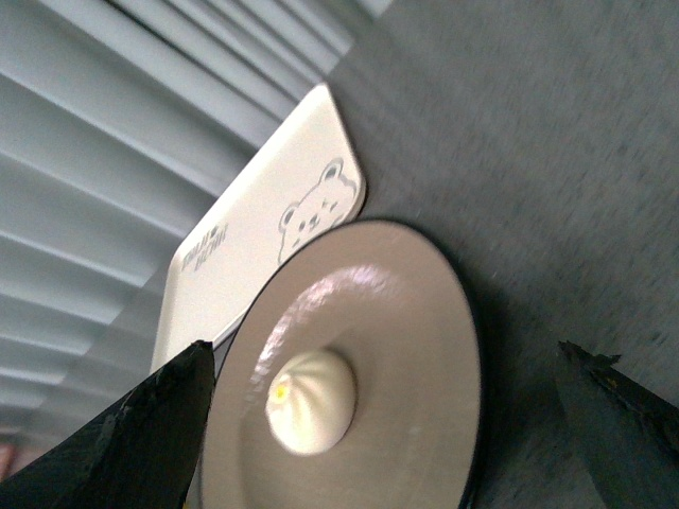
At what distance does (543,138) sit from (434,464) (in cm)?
19.1

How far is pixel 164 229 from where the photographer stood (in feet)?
2.321

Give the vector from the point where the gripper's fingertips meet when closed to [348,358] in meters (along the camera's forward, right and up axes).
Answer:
(0.158, -0.002, -0.038)

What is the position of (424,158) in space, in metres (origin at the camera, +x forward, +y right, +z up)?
(0.323, 0.065, 0.077)

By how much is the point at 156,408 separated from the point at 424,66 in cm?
38.0

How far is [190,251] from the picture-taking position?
2.174ft

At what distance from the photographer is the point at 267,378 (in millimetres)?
302

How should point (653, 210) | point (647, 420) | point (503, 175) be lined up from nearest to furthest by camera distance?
point (647, 420) → point (653, 210) → point (503, 175)

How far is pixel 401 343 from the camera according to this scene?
0.232 m

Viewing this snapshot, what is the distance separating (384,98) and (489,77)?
12.3cm

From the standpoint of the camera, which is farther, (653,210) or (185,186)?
(185,186)

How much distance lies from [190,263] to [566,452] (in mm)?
569

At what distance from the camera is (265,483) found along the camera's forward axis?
0.849ft

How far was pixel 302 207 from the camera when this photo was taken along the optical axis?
435 mm

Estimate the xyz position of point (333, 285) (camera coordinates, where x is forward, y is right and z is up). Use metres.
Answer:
(0.286, -0.004, -0.018)

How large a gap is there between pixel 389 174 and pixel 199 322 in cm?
31.0

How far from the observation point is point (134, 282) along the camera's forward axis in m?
0.789

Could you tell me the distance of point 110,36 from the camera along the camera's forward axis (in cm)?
48.9

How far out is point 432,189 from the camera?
0.302 m

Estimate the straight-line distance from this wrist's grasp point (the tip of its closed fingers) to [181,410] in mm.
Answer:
43

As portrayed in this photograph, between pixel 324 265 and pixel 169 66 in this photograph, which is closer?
pixel 324 265

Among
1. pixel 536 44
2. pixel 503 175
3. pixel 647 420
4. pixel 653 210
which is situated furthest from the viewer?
pixel 536 44

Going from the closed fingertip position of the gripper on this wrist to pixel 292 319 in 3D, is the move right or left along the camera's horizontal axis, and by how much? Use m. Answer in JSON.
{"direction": "left", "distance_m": 0.042}

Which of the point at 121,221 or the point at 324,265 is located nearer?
the point at 324,265

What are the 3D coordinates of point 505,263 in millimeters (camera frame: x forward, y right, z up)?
(232, 91, -2)

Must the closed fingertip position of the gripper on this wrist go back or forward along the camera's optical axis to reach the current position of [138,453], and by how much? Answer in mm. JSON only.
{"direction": "back", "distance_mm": 31}

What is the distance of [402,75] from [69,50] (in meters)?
0.414
